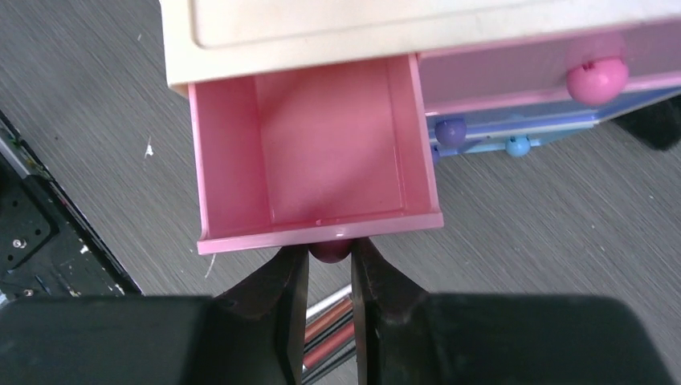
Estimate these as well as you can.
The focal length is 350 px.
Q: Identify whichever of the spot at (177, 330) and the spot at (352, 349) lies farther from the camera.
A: The spot at (352, 349)
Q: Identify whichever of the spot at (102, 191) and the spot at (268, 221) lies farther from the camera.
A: The spot at (102, 191)
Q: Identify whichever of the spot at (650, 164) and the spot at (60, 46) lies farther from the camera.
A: The spot at (60, 46)
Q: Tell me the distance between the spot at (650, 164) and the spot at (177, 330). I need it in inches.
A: 16.4 in
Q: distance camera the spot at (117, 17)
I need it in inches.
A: 14.4 in
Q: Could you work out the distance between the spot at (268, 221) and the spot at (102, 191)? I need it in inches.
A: 11.8 in
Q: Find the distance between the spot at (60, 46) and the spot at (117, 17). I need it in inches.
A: 2.8 in
